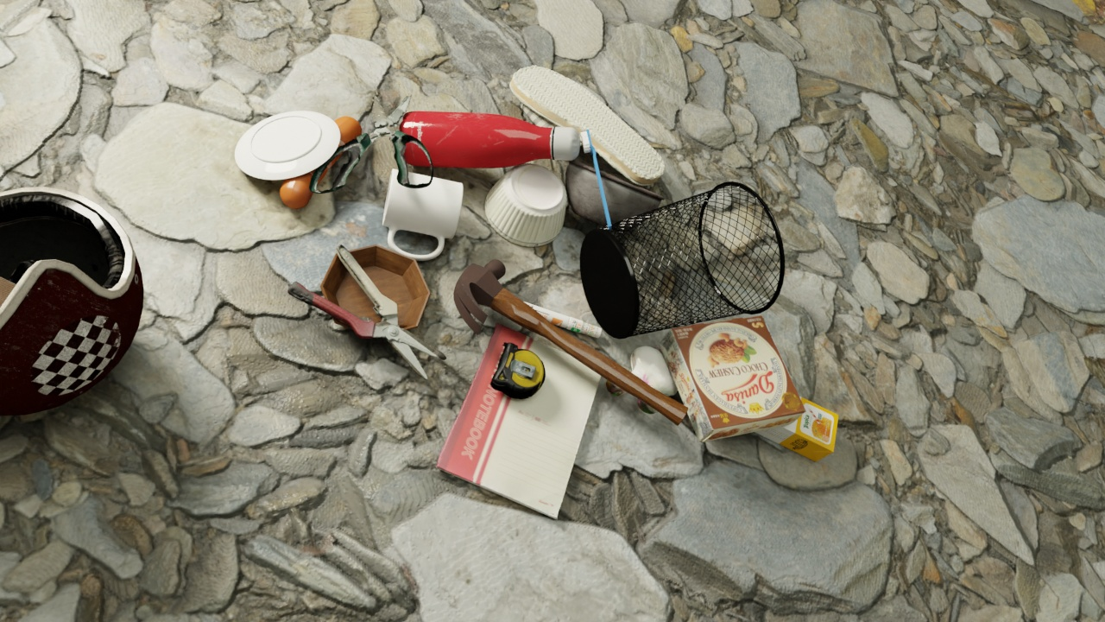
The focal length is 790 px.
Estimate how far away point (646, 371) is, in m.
1.009
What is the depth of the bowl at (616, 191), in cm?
110.6
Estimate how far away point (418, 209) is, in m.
0.984
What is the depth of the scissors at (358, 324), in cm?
92.7
